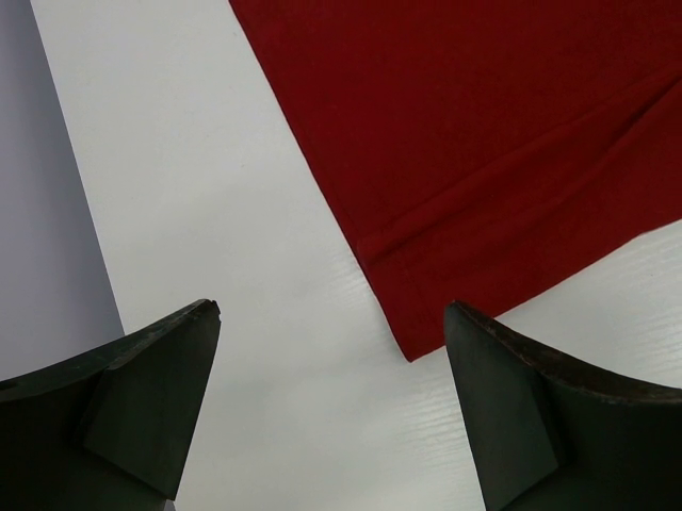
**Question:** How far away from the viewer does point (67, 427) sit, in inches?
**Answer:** It's 2.8 in away.

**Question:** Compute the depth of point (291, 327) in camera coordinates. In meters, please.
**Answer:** Looks like 0.296 m.

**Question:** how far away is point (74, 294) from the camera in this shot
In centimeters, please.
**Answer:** I'd estimate 35.5 cm.

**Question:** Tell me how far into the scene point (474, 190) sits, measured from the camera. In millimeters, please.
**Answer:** About 254 mm from the camera.

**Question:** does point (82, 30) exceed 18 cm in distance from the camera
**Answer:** yes

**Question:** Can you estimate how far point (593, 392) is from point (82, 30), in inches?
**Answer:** I'd say 18.7 in.

